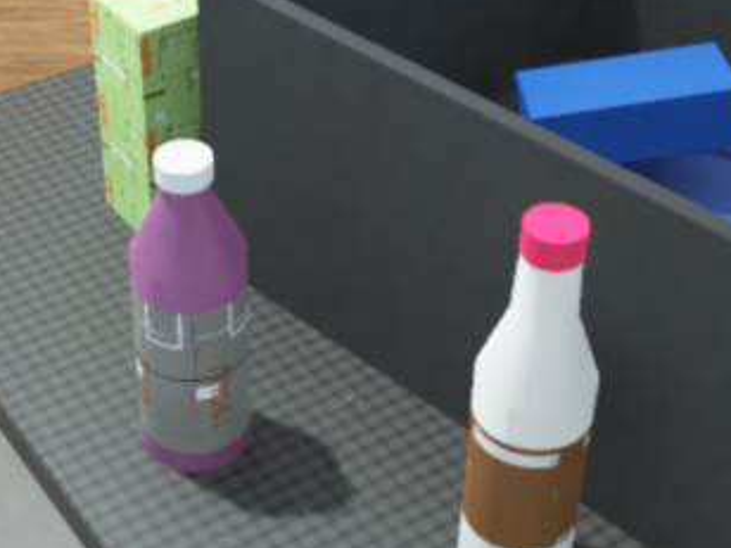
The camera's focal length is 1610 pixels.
Which is the more distant of the surface at column 656, row 141 and the bottle at column 530, row 421? The surface at column 656, row 141.
The box at column 639, row 103: more than 74 centimetres from the lens or not? Return a boolean. True
How long would a straight line from the bottle at column 530, row 421 to the box at column 639, row 103 be, in centimeters? A rough figure will do. Don't use digits. Thirty centimetres.
I'd like to know which is nearer the camera: the surface at column 333, row 117 or the surface at column 679, row 250. The surface at column 679, row 250.
Give me the range from the camera to the surface at column 112, row 131. In centimeters, please. A rough figure will do. Don't use digits. One hundred eight centimetres.
Please estimate how far the surface at column 691, row 115 lies from the surface at column 473, row 466. In centimeters, please. A rough figure will do. Don't use digits. Thirty-one centimetres.
